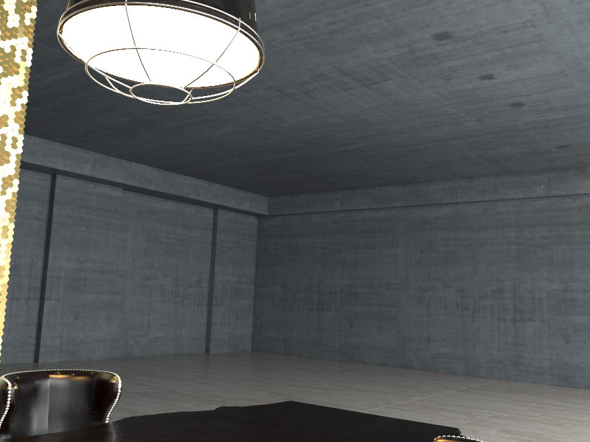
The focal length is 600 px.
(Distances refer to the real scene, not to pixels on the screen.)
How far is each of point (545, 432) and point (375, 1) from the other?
5.38 metres

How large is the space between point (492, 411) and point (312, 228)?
8.22 metres

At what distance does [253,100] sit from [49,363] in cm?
700

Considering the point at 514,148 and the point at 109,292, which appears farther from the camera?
the point at 109,292

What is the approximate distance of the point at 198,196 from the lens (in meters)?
14.7

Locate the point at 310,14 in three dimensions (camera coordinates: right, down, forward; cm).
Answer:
(16, -210, 607)

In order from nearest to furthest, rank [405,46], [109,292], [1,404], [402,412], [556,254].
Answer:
[1,404]
[405,46]
[402,412]
[556,254]
[109,292]

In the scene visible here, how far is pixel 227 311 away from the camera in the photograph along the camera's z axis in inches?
632

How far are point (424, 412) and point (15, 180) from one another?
612 cm

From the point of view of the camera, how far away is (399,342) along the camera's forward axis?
1409cm

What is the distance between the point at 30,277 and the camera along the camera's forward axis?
11805 millimetres

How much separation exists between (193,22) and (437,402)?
824cm

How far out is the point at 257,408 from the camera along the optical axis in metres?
2.80

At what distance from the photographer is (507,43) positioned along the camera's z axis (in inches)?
259

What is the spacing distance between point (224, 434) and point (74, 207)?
11.2 m

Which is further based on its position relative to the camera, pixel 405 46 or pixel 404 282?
pixel 404 282

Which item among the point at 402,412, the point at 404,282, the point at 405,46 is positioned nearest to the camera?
the point at 405,46

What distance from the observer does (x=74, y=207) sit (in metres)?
12.5

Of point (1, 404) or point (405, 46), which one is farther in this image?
point (405, 46)

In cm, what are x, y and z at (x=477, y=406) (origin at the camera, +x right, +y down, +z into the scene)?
(274, 278, 900)

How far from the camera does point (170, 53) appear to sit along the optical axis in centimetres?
211

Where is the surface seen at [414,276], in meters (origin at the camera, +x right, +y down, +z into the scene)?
(2.82, 1.31, 14.08)

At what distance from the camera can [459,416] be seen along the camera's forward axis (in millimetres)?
8019
